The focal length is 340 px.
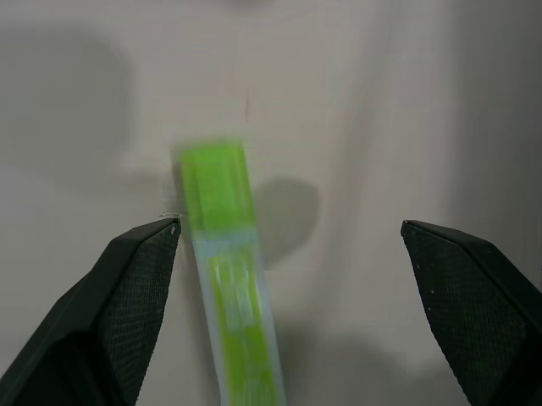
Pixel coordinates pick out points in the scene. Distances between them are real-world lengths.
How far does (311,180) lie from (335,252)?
0.032m

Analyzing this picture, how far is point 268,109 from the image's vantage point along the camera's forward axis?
0.141m

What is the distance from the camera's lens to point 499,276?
66 millimetres

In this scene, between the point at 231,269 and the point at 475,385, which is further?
the point at 231,269

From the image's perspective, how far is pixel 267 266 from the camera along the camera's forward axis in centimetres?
13.9

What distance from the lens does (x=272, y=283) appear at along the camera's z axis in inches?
5.48

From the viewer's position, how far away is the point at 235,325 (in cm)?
13.5

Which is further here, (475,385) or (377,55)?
(377,55)

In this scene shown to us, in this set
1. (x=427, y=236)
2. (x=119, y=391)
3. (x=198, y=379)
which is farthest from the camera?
(x=198, y=379)

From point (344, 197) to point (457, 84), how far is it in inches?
2.82

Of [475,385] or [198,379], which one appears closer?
[475,385]

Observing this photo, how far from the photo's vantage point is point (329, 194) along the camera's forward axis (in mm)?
143

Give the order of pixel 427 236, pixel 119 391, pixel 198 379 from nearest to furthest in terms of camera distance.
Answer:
pixel 119 391 → pixel 427 236 → pixel 198 379

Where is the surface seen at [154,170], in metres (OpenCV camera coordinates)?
(-0.047, -0.014, 0.136)

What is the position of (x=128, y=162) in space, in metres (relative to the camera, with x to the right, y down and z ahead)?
(-0.058, -0.017, 0.137)

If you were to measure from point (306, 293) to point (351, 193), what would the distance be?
47mm

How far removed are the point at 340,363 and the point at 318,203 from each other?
0.223ft

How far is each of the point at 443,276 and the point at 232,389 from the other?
0.097m

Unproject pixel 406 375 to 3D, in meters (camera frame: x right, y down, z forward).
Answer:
(0.056, 0.070, 0.134)

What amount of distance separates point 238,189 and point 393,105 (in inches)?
3.02

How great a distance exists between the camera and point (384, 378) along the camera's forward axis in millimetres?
137

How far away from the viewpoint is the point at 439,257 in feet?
0.276

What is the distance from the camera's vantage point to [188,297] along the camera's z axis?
13.6cm
